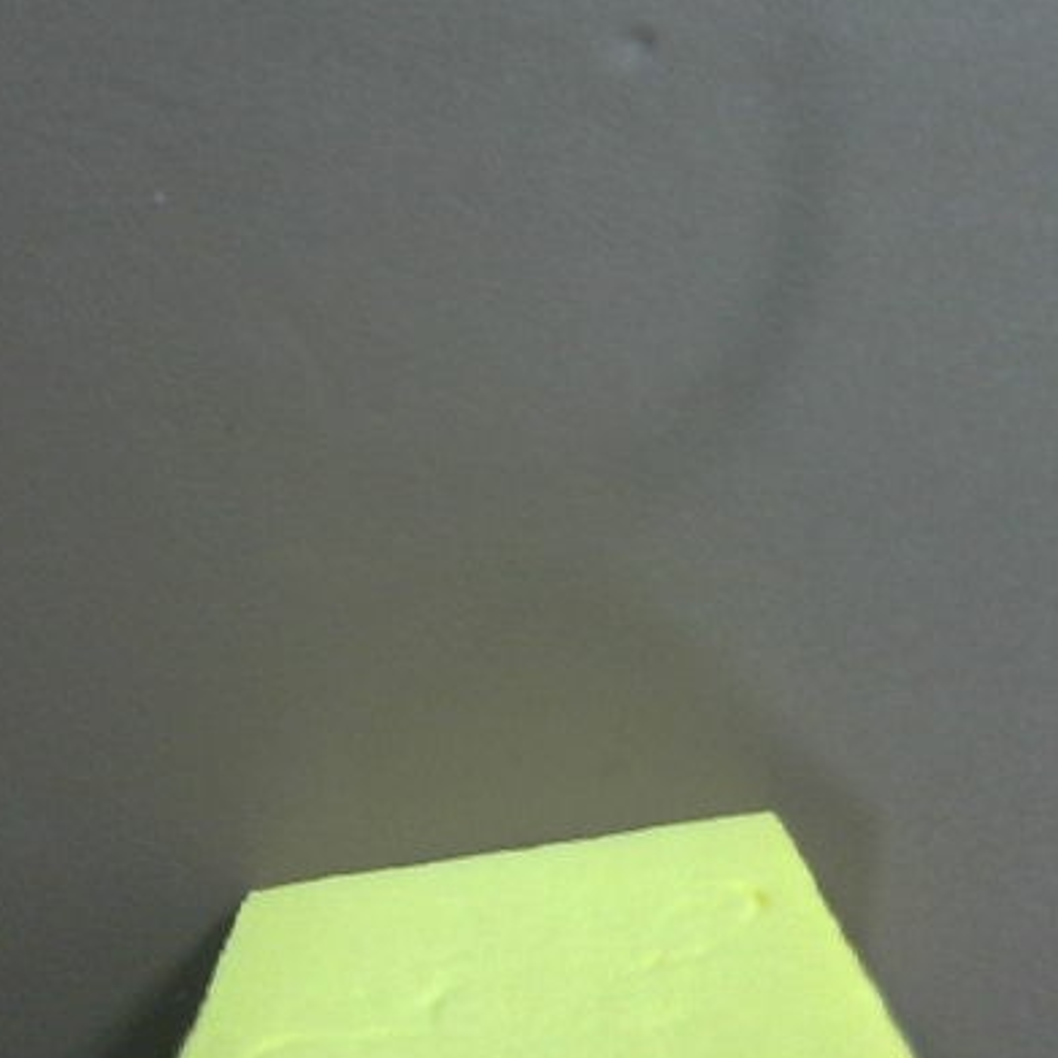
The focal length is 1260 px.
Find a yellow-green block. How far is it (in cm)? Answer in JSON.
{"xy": [683, 951], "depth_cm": 12.0}
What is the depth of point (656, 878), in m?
0.135
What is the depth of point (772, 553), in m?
0.143
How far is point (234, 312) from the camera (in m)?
0.142
